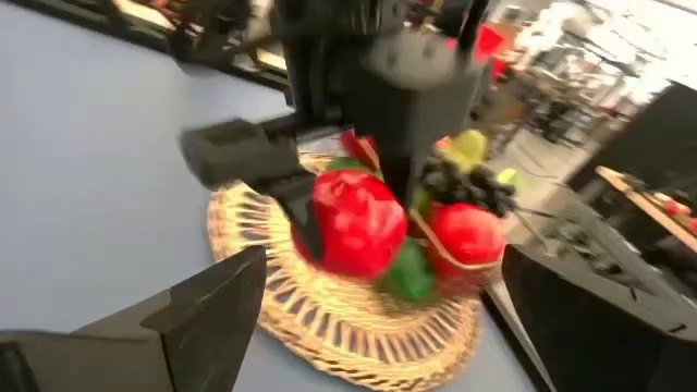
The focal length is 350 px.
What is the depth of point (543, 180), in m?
4.398
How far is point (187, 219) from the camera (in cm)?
36.3
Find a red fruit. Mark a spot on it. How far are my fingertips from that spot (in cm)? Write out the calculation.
Where the fingertips would meet: pixel (384, 257), depth ≈ 10.9 cm
Red fruit: pixel (362, 216), depth ≈ 21.2 cm
Forward = object depth - fingertip depth = 21.2 - 10.9 = 10.3 cm
Right of the fingertips ≈ -0.3 cm
Down from the fingertips ≈ -0.7 cm
Total distance = sqrt(forward^2 + right^2 + down^2) = sqrt(10.3^2 + (-0.3)^2 + (-0.7)^2) = 10.3 cm
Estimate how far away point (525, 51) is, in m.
3.085
